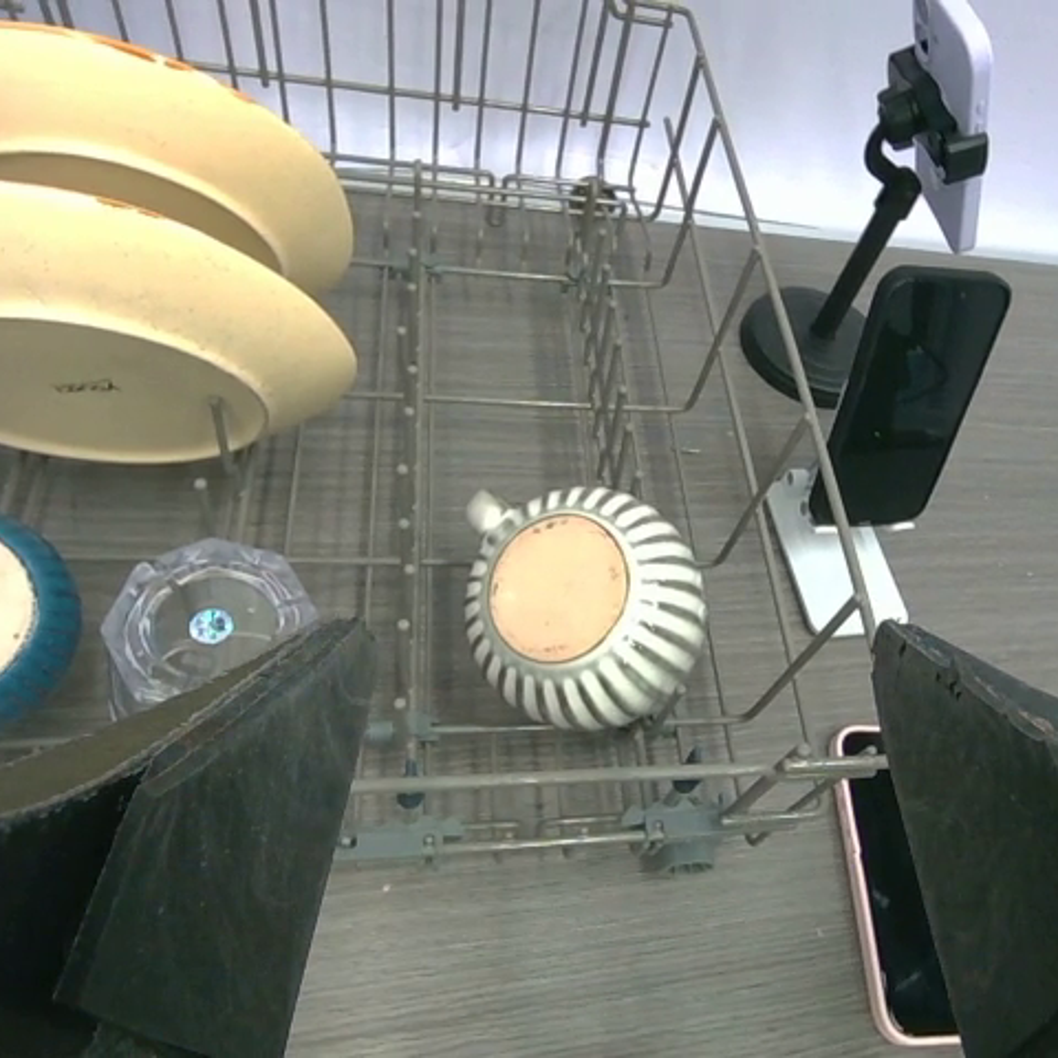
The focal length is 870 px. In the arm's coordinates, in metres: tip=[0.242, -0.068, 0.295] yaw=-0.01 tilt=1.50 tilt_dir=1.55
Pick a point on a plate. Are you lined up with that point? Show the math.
Plate: pixel (45, 104)
Where the gripper would land if lowered vertically: (479, 944)
Offset right in the image ≈ -0.200 m
Offset up in the image ≈ 0.238 m
Image right, in the arm's axes = (cos(yaw), sin(yaw)) = (cos(-0.01), sin(-0.01)) = (1.000, -0.010)
Image up, in the arm's axes = (-sin(yaw), cos(yaw)) = (0.010, 1.000)
Move = offset right × image right + offset up × image up = -0.200 × (1.000, -0.010) + 0.238 × (0.010, 1.000) = (-0.198, 0.240) m
Target = tip + move = (0.242, -0.068) + (-0.198, 0.240) = (0.044, 0.172) m
Distance to move = √((-0.198)² + 0.240²) = 0.311 m
Lined up (within 0.02 m)? 0.311 ≥ 0.02, so no
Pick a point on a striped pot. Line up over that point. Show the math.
Striped pot: pixel (587, 611)
Where the gripper would land if lowered vertically: (479, 944)
Offset right in the image ≈ 0.019 m
Offset up in the image ≈ 0.094 m
Image right, in the arm's axes = (cos(yaw), sin(yaw)) = (cos(-0.01), sin(-0.01)) = (1.000, -0.010)
Image up, in the arm's axes = (-sin(yaw), cos(yaw)) = (0.010, 1.000)
Move = offset right × image right + offset up × image up = 0.019 × (1.000, -0.010) + 0.094 × (0.010, 1.000) = (0.020, 0.094) m
Target = tip + move = (0.242, -0.068) + (0.020, 0.094) = (0.262, 0.026) m
Distance to move = √(0.020² + 0.094²) = 0.096 m
Lined up before the move (within 0.02 m)? 0.096 ≥ 0.02, so no
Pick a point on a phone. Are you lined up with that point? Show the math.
Phone: pixel (911, 1008)
Where the gripper would land if lowered vertically: (479, 944)
Offset right in the image ≈ 0.197 m
Offset up in the image ≈ -0.021 m
Image right, in the arm's axes = (cos(yaw), sin(yaw)) = (cos(-0.01), sin(-0.01)) = (1.000, -0.010)
Image up, in the arm's axes = (-sin(yaw), cos(yaw)) = (0.010, 1.000)
Move = offset right × image right + offset up × image up = 0.197 × (1.000, -0.010) + (-0.021) × (0.010, 1.000) = (0.197, -0.023) m
Target = tip + move = (0.242, -0.068) + (0.197, -0.023) = (0.439, -0.091) m
Distance to move = √(0.197² + (-0.023)²) = 0.198 m
Lined up (within 0.02 m)? 0.198 ≥ 0.02, so no
